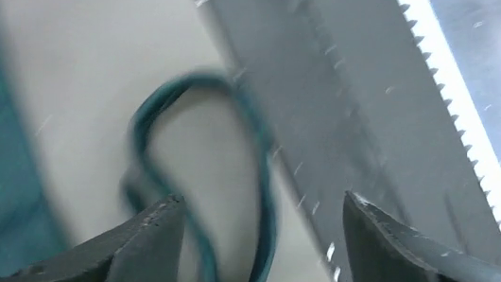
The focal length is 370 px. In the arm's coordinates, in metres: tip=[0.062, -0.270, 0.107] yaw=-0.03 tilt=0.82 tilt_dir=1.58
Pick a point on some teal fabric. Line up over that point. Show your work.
Teal fabric: at (6, 227)
Going straight down, the gripper lands at: (270, 176)
Error right in the image ≈ -0.177 m
Error up in the image ≈ -0.033 m
Image right, in the arm's axes = (cos(yaw), sin(yaw)) = (cos(-0.03), sin(-0.03)) = (1.000, -0.030)
Image up, in the arm's axes = (-sin(yaw), cos(yaw)) = (0.030, 1.000)
Move = error right · image right + error up · image up = -0.177 · (1.000, -0.030) + (-0.033) · (0.030, 1.000) = (-0.178, -0.028) m
Target = tip + move = (0.062, -0.270) + (-0.178, -0.028) = (-0.116, -0.298) m
Length of the move = √((-0.178)² + (-0.028)²) = 0.180 m
Lined up to begin with (within 0.02 m)? 0.180 ≥ 0.02, so no
